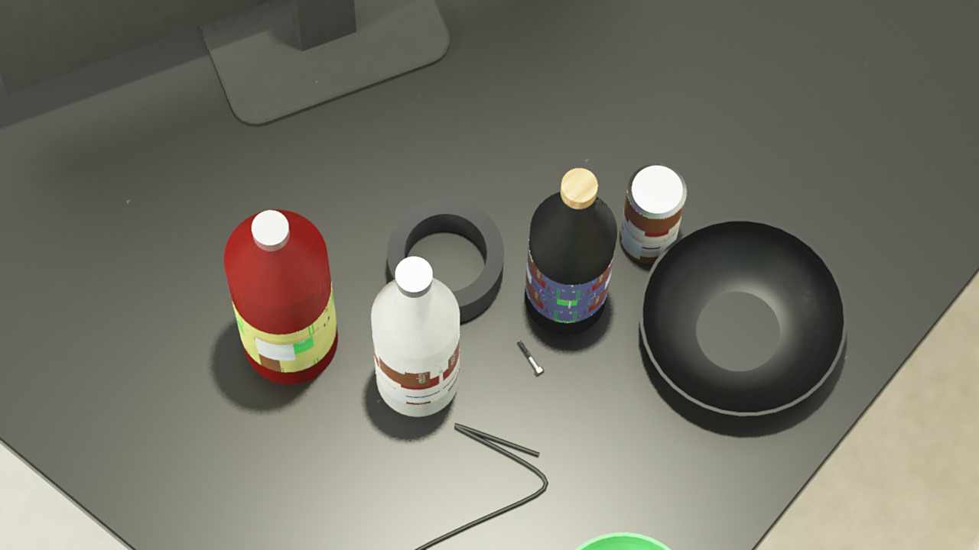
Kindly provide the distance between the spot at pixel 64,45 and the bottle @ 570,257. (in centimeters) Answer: 50
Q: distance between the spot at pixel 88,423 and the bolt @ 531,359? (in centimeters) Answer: 41
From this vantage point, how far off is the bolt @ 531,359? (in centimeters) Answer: 259
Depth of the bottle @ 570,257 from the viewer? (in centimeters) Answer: 241
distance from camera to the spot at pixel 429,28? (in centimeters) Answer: 268
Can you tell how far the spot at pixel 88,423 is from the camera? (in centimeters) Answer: 257
